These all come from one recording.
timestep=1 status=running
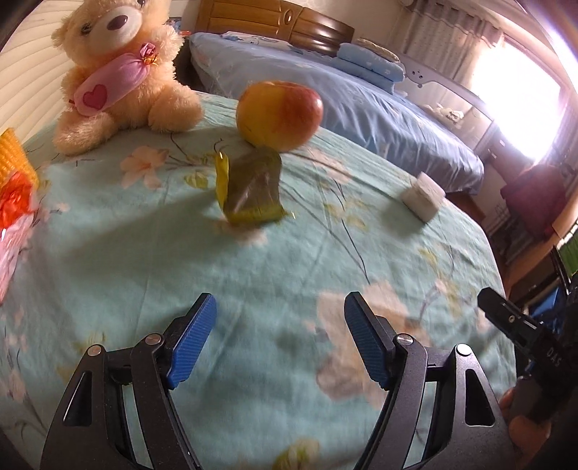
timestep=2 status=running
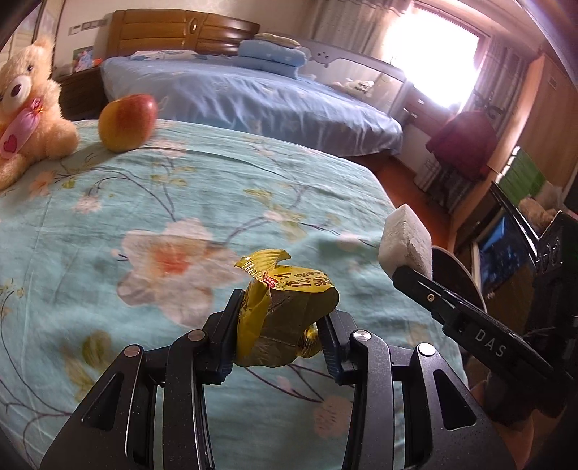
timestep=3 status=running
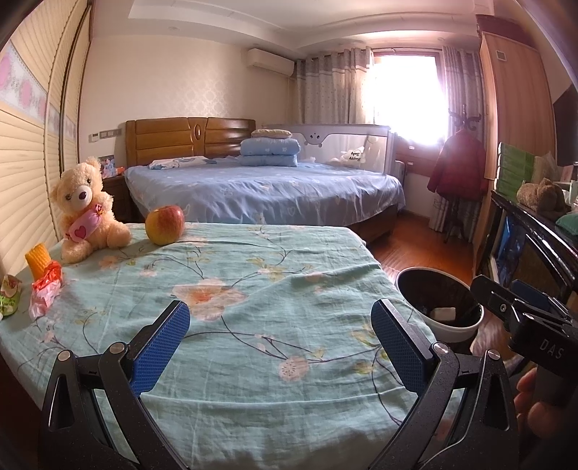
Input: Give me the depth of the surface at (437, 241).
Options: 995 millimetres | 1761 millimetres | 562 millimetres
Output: 1761 millimetres
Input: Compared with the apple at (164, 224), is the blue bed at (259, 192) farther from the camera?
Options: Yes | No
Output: Yes
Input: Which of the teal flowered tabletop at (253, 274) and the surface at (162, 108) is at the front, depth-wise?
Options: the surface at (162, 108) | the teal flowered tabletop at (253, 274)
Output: the teal flowered tabletop at (253, 274)
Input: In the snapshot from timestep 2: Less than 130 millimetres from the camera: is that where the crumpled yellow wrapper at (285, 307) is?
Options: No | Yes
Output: Yes
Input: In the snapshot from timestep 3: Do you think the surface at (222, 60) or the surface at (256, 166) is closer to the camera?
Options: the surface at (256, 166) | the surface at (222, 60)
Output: the surface at (256, 166)
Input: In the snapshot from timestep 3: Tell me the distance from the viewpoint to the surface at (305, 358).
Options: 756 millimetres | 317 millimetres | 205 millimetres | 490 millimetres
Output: 205 millimetres
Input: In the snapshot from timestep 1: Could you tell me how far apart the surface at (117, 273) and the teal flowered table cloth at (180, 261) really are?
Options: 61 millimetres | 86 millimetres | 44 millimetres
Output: 44 millimetres
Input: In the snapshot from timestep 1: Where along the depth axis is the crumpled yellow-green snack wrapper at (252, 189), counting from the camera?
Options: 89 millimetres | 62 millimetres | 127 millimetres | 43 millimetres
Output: 127 millimetres
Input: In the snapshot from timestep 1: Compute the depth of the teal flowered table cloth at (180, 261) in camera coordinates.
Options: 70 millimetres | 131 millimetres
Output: 131 millimetres
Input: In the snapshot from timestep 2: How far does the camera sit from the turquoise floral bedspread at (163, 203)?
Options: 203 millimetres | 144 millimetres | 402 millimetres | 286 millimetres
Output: 203 millimetres
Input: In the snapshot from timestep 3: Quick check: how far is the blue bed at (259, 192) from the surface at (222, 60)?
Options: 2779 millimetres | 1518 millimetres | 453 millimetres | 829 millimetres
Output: 2779 millimetres
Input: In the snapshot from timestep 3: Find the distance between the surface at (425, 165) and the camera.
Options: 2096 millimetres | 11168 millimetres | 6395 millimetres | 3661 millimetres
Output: 2096 millimetres
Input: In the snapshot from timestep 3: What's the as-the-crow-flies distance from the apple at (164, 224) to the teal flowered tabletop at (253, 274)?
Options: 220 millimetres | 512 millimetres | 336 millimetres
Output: 220 millimetres
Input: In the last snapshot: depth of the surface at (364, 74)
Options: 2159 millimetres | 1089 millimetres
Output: 2159 millimetres
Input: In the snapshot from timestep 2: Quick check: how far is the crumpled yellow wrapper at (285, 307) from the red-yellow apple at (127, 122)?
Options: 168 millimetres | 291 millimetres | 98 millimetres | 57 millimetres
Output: 291 millimetres
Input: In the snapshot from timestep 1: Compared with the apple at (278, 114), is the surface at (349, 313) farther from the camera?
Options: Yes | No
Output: No
